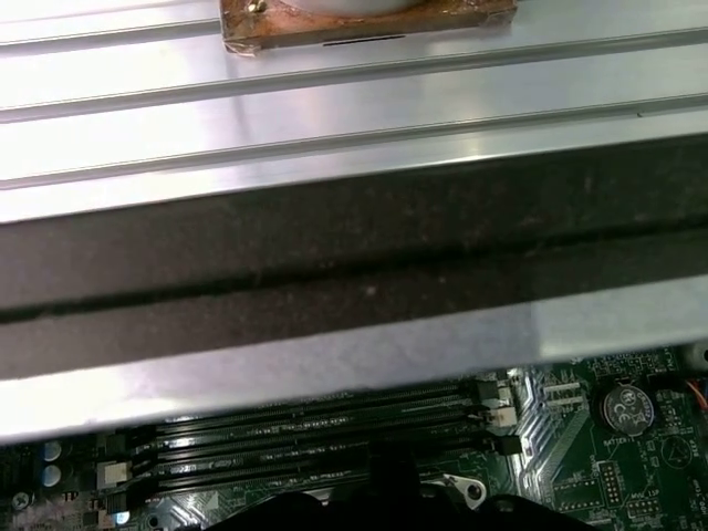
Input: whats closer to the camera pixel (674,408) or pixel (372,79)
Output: pixel (674,408)
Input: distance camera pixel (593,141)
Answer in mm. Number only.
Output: 229
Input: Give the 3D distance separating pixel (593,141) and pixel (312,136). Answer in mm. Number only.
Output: 148
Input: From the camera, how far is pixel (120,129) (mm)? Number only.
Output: 230
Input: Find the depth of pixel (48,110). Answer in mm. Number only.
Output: 232
